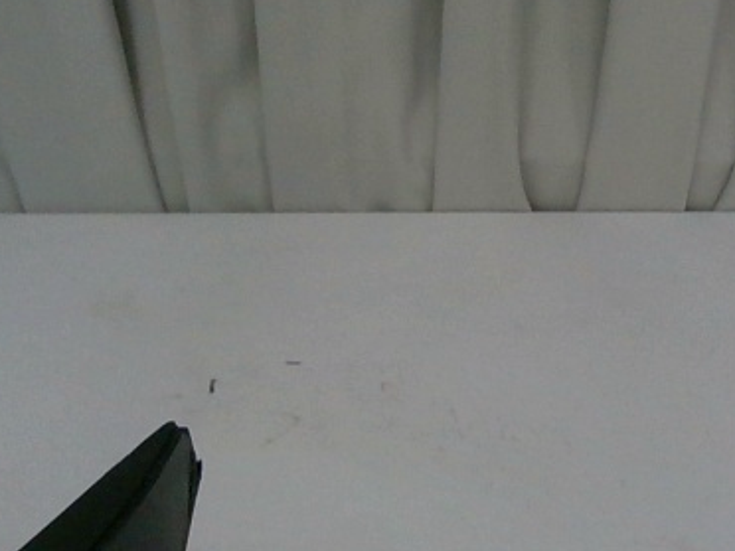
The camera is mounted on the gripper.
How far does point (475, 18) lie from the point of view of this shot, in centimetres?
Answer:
55.0 centimetres
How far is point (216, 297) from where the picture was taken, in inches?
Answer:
22.9 inches
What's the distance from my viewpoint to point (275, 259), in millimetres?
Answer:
628 millimetres
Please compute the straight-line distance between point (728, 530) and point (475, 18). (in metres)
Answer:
0.366 metres
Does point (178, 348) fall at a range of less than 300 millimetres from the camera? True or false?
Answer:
False
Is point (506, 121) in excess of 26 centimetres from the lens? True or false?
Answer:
True
